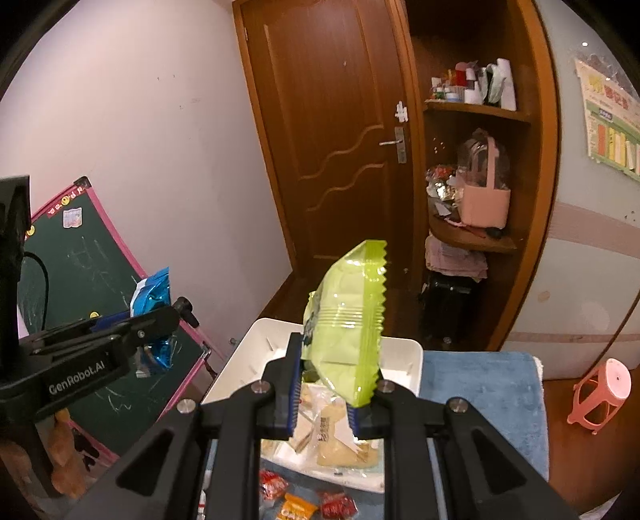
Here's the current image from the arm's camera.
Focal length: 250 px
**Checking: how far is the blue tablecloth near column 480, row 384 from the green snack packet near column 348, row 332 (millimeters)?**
427

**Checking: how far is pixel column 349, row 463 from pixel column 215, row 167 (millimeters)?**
1215

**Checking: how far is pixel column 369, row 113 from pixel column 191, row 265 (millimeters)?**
1112

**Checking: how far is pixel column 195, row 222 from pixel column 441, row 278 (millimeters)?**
1118

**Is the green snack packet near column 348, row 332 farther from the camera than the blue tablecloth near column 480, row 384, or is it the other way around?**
blue tablecloth

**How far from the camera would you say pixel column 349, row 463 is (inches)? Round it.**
11

